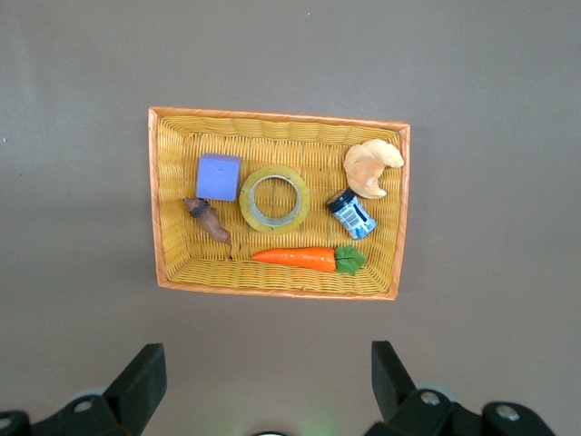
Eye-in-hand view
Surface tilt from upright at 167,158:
23 deg
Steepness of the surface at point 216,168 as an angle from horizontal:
2 deg
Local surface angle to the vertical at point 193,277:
23 deg
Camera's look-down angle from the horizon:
80 deg
